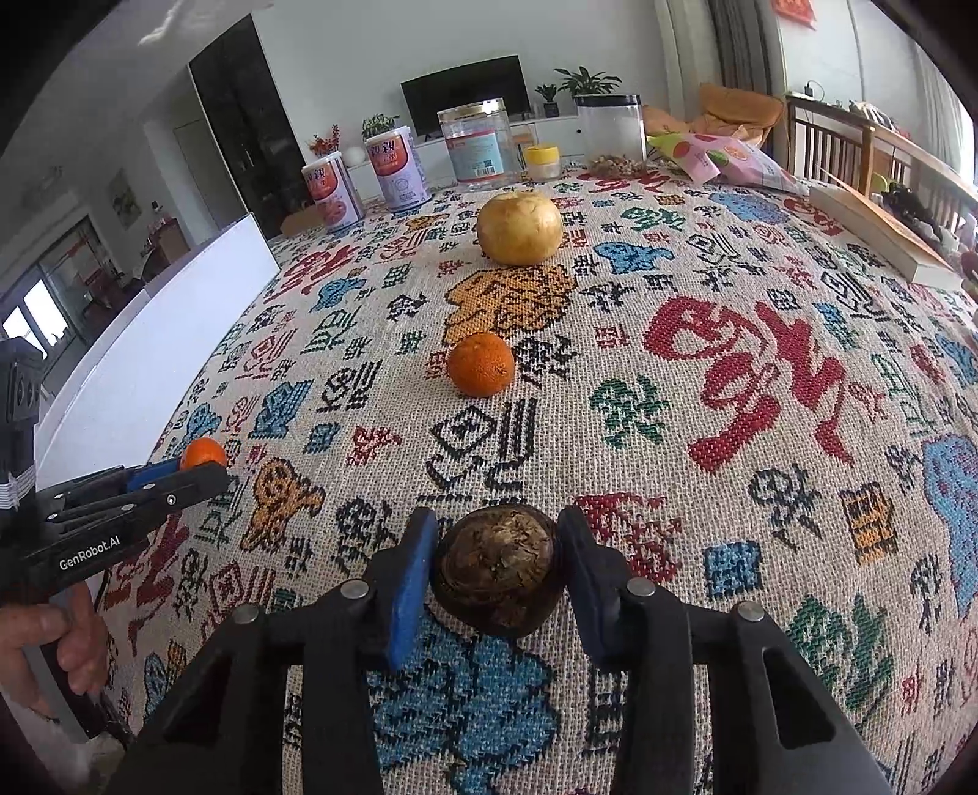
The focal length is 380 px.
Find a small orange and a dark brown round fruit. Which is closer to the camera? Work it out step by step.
Small orange: pixel (481, 364), depth ~ 17.1 cm
Dark brown round fruit: pixel (497, 575), depth ~ 9.3 cm
Depths: 9.3 < 17.1
Closer: dark brown round fruit
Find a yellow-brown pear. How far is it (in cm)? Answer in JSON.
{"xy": [519, 227], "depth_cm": 23.2}
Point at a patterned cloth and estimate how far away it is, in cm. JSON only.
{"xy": [733, 378], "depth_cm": 15.7}
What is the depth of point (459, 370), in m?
0.175
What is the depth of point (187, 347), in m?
0.286
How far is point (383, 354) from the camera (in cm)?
22.6
